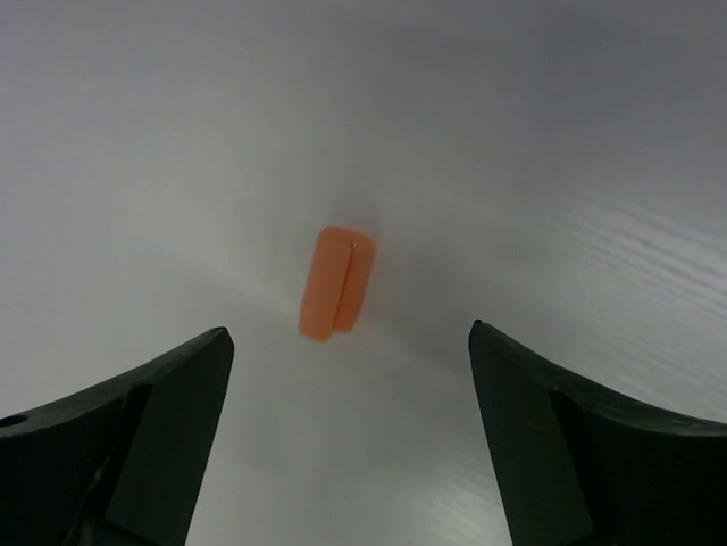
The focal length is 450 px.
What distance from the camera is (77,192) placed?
0.247 meters

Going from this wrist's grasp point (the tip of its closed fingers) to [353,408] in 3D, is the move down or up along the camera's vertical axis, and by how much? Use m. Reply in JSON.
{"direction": "down", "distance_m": 0.038}

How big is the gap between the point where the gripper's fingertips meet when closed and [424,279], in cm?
4.6

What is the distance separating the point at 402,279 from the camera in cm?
18.4

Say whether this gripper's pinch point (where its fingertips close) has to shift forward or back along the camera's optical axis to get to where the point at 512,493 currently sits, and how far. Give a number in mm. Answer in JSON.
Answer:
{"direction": "back", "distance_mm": 40}

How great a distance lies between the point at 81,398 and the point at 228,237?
0.132 m

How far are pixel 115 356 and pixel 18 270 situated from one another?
9.0 centimetres

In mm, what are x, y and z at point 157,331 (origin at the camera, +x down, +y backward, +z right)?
(28, -231, -108)

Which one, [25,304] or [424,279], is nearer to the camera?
[424,279]

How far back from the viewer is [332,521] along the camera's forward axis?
20.0 cm

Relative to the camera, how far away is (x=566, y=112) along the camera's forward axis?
0.525 ft

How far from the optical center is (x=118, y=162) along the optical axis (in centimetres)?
23.5

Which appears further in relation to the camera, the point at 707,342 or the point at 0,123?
the point at 0,123

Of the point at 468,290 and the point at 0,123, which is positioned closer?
the point at 468,290

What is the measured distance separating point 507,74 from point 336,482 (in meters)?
0.182

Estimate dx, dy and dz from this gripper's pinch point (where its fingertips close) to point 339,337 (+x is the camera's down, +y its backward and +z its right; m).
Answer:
(0.007, -0.046, -0.006)

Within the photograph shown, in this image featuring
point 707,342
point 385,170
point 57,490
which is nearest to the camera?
point 57,490

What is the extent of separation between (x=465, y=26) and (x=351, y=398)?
0.157 m

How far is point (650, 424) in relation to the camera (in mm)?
67

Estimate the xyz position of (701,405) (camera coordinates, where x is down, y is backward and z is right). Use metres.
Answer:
(0.043, -0.149, 0.113)

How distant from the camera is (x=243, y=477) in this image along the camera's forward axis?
0.216 m

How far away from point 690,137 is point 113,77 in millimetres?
263

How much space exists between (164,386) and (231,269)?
0.117 meters

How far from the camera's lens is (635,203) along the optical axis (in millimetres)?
154

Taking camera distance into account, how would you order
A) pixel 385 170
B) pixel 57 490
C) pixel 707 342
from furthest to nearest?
pixel 385 170 > pixel 707 342 > pixel 57 490

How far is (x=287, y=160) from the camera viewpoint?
200 mm

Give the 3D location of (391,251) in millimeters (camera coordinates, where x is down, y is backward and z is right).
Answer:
(-10, -185, 10)
